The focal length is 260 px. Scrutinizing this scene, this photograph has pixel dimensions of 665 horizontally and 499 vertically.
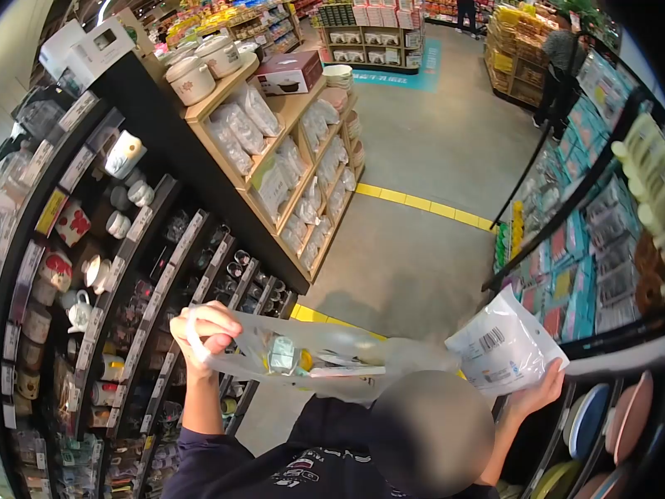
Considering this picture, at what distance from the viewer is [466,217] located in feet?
6.141

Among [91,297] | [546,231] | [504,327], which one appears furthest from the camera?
[546,231]

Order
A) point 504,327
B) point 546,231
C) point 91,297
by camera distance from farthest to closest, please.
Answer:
point 546,231
point 91,297
point 504,327

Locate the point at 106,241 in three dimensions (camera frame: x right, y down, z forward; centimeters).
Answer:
(-68.5, -3.4, 55.3)

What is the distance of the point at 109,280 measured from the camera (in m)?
0.453

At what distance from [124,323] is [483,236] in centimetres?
225.8

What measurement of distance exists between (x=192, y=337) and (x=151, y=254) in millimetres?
544

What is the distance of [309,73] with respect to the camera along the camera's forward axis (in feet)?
3.087

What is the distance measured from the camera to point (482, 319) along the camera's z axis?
13.53 inches

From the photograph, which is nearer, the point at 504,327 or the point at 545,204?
the point at 504,327

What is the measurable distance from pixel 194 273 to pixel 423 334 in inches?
51.54

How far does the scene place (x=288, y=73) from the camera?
92.3 cm

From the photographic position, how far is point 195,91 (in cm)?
50.4

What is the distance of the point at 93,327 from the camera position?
1.339 feet

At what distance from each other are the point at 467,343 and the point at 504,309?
0.126 m

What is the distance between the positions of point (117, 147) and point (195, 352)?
50.8 cm

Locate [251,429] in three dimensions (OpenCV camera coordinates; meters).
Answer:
(-0.484, 1.134, 1.257)

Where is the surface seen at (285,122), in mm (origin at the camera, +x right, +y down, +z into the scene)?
(-175, -502, 902)

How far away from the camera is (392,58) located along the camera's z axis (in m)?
2.832

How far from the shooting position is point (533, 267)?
2.894 feet

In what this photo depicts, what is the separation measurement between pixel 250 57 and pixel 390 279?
5.064ft

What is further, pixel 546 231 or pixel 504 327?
pixel 546 231
